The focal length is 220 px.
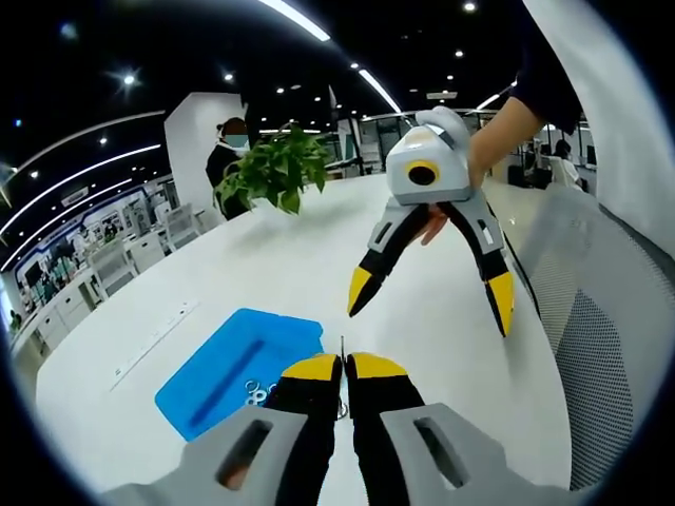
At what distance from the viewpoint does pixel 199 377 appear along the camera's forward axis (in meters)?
0.18

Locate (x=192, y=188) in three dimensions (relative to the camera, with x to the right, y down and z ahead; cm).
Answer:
(-222.0, -97.3, 265.9)

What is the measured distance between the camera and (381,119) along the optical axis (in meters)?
4.97

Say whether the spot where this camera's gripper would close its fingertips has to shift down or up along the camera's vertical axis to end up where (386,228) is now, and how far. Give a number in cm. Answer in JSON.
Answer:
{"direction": "up", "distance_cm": 8.5}

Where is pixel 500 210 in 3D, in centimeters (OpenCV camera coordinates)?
(258.9, -71.1, 292.6)

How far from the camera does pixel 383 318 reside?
27.6 centimetres

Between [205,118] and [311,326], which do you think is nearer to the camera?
[311,326]

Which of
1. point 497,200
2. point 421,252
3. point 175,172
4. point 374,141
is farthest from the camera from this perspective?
point 374,141

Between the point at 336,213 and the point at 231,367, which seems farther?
the point at 336,213

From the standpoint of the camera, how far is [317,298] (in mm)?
343

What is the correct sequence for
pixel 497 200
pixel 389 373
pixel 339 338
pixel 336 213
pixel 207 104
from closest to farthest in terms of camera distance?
pixel 389 373 → pixel 339 338 → pixel 336 213 → pixel 207 104 → pixel 497 200

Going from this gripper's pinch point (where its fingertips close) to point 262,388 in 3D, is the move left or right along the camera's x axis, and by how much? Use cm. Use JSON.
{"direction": "left", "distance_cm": 8.9}

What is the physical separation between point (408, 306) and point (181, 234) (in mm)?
2849

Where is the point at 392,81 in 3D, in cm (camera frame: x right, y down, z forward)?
(109.2, -370.9, 365.2)

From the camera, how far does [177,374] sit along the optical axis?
156 mm

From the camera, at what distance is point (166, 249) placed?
2101mm

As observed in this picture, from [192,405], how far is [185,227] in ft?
9.26

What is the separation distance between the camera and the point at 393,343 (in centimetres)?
23.5

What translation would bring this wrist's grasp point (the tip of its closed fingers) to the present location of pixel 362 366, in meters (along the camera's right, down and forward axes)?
(0.006, -0.006, -0.022)

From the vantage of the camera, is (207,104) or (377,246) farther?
(207,104)

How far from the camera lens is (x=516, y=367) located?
0.15m

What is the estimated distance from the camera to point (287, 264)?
1.569 feet

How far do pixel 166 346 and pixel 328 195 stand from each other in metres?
1.05

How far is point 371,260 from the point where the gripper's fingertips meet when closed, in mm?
120

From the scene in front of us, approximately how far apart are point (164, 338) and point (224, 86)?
3.89m

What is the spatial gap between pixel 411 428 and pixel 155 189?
6057 mm

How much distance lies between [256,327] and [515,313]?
33.3cm
